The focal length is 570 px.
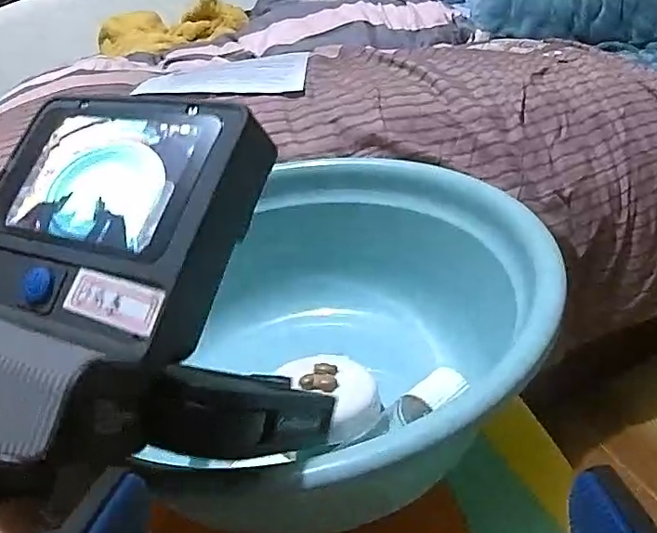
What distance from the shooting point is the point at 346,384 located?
29.4cm

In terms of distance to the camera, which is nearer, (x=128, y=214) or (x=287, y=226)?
(x=128, y=214)

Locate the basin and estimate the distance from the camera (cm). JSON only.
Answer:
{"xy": [521, 246], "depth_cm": 27.5}

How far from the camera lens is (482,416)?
0.178 metres

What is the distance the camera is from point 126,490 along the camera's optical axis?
10.1 centimetres

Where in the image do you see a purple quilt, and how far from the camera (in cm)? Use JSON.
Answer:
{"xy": [512, 124], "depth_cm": 71.2}

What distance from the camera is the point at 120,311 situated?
0.416 ft

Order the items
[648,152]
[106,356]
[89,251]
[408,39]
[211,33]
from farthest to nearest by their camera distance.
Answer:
[211,33] → [408,39] → [648,152] → [89,251] → [106,356]

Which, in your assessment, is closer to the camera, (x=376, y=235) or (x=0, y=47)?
(x=376, y=235)

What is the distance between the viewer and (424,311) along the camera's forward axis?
0.361 m

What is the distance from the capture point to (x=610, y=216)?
716 millimetres

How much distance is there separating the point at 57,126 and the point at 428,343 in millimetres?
256

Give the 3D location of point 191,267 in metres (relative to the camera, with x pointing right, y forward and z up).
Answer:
(-0.033, 0.137, 0.000)

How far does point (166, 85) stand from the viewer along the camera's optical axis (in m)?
0.722

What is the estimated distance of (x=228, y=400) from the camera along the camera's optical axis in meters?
0.142

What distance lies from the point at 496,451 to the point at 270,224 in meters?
0.211

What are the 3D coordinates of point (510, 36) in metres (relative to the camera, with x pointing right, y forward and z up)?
(0.390, 1.142, 0.512)

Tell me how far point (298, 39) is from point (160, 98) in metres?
1.049

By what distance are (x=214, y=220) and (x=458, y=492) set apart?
0.616 feet
